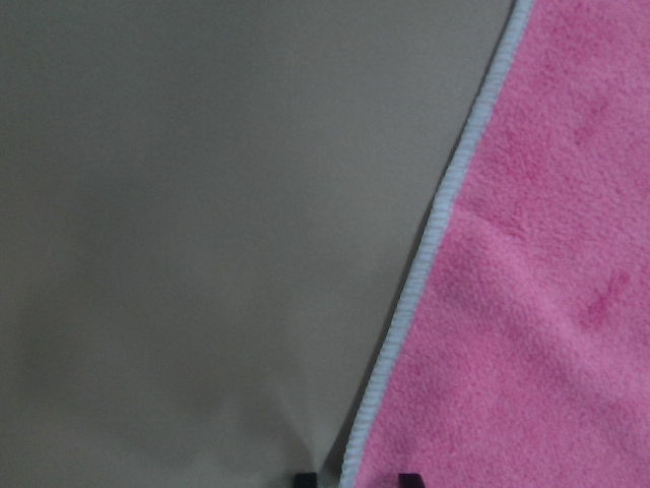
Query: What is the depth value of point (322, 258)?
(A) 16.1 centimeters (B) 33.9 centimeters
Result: A
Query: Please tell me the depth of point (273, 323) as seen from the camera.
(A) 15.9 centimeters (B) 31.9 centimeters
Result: A
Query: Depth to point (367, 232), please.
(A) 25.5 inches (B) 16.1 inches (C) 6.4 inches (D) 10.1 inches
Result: C
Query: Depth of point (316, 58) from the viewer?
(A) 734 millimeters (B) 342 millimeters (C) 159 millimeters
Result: C
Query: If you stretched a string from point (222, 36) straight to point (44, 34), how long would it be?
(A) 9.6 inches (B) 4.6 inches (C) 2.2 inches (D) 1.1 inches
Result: C
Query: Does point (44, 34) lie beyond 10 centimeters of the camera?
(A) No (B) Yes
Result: B
